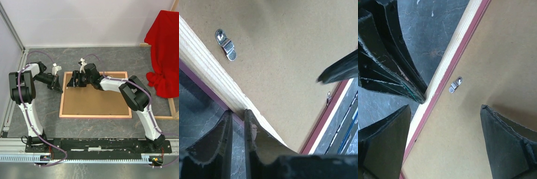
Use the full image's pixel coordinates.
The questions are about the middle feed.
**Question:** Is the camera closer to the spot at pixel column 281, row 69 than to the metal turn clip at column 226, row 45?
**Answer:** No.

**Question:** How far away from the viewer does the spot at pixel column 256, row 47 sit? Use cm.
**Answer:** 16.0

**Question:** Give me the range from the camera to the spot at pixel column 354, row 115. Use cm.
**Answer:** 47.4

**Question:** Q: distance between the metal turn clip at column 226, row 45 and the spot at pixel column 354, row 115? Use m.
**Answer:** 0.411

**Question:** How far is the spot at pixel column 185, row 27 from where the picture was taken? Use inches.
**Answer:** 3.9

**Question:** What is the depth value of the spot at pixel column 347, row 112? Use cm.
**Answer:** 42.6

